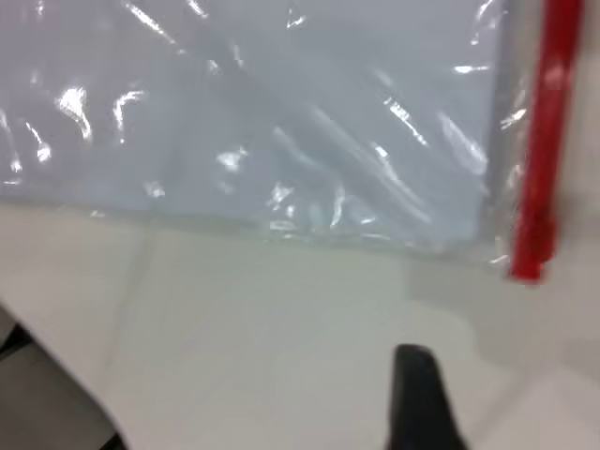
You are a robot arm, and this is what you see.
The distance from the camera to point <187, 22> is 18.8 cm.
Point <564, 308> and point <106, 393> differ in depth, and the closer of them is point <564, 308>.
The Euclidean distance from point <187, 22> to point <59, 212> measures 9.8 cm.
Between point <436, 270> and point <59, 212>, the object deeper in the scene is point <59, 212>.
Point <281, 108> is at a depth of 18.6 cm.
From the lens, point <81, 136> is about 21.9 cm away.
